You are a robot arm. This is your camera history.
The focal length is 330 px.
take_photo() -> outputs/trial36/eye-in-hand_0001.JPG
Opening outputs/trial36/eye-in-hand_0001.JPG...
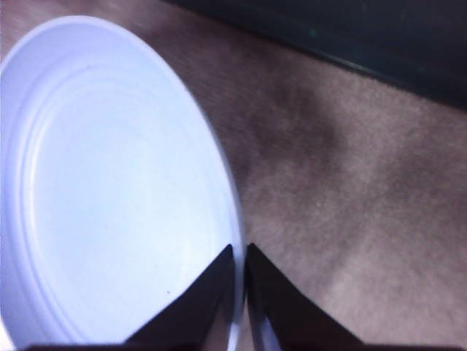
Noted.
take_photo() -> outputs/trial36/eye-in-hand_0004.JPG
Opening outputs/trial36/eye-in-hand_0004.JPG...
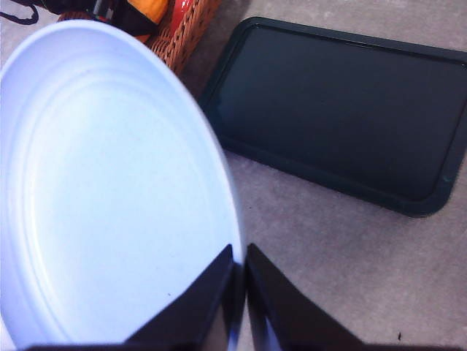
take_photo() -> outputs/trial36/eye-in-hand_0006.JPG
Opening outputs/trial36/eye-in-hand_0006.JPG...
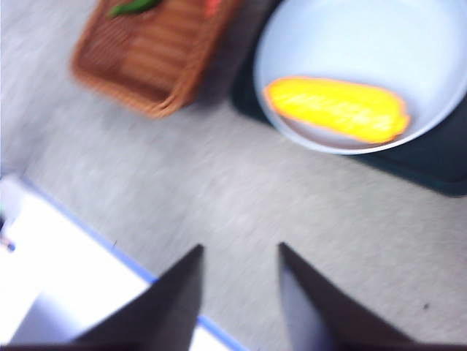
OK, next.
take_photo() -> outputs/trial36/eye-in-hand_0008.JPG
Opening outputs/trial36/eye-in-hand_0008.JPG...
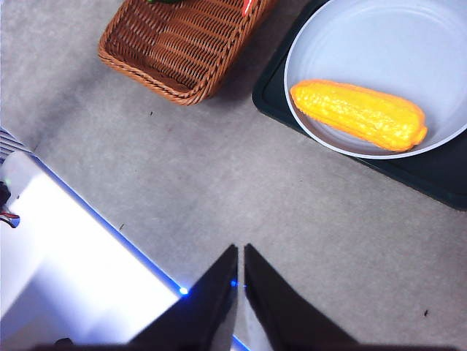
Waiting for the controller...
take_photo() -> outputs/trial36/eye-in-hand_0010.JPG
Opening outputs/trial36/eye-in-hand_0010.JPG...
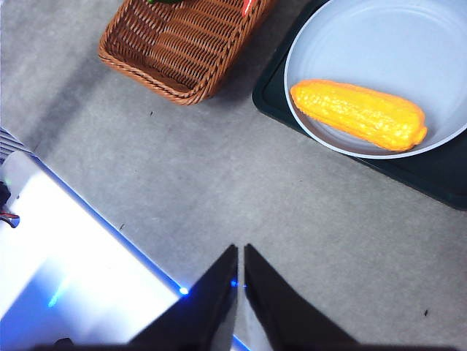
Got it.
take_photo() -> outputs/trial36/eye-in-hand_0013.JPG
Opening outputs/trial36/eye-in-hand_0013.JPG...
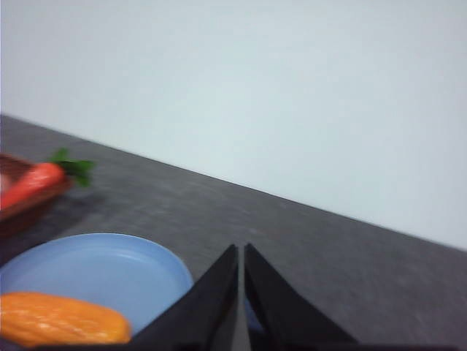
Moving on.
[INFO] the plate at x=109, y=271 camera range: 15.8 inches
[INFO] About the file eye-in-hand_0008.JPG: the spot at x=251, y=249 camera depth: 4.4 inches
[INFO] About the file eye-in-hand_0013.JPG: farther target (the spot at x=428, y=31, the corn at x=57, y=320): the spot at x=428, y=31
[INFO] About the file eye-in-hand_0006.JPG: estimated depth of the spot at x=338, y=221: 12.6 inches
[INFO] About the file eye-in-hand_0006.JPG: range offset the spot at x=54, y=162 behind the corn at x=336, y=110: 7.8 inches
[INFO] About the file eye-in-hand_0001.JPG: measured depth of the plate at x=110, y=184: 6.8 inches
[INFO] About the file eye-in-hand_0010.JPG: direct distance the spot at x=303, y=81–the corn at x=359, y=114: 3.0 inches
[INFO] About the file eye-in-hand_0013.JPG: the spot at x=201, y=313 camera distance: 3.0 inches
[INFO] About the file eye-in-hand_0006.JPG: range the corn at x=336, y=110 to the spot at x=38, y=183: 17.6 inches
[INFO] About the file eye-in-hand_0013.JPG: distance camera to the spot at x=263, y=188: 29.0 inches
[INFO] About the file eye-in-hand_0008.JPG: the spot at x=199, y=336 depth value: 2.6 inches
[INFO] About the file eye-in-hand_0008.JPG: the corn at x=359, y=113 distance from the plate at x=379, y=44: 4.2 inches
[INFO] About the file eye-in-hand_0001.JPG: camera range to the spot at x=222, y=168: 4.3 inches
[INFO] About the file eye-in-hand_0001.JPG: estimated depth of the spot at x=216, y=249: 5.3 inches
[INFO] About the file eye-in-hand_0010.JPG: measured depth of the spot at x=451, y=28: 13.1 inches
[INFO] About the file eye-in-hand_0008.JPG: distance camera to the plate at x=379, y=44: 14.2 inches
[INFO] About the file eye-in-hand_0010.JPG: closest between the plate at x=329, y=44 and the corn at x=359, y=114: the corn
